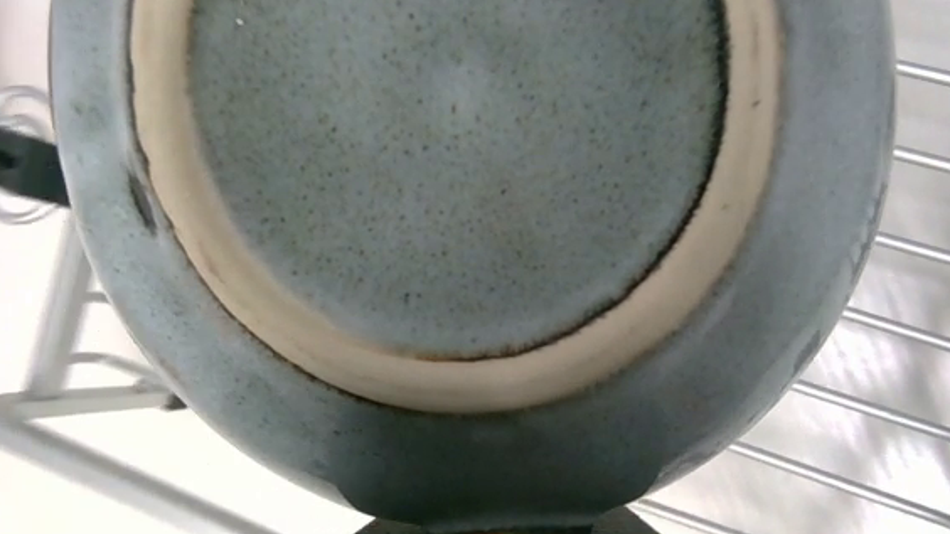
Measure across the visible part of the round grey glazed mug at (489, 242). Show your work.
True span ≈ 9.1 cm
Opposite edges: (85, 242), (869, 242)
Apparent span = 869 - 85 = 784 px
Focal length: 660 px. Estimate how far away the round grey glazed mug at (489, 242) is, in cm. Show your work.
Depth = focal length × true span / apparent span = 660 × 9.1 / 784 = 7.7 cm
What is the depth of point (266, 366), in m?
0.076
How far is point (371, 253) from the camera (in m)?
0.073
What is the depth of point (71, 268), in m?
0.221
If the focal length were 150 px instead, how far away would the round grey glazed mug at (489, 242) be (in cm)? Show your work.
Depth = focal length × true span / apparent span = 150 × 9.1 / 784 = 1.7 cm
